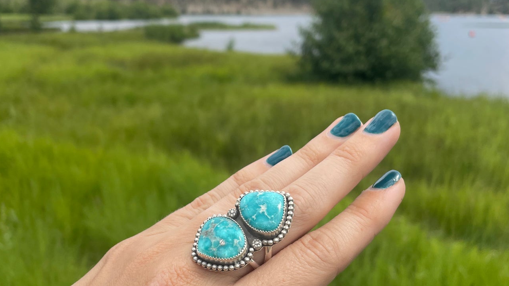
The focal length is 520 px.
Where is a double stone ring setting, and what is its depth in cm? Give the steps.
Location: (244, 231)
Endpoints: (195, 262), (293, 199)
Apparent span = √((293 − 195)² + (262 − 199)²) = 117 px
True span ≈ 4.1 cm
Depth = focal length × true span / apparent span = 520 × 4.1 / 117 = 18.2 cm
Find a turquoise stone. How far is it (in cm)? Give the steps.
Location: (221, 240)
Endpoints: (196, 242), (245, 239)
Apparent span = √((245 − 196)² + (242 − 239)²) = 49 px
True span ≈ 1.7 cm
Depth = focal length × true span / apparent span = 520 × 1.7 / 49 = 18.0 cm
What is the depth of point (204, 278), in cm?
17.4
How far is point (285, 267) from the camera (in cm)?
17.7
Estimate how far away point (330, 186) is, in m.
0.202
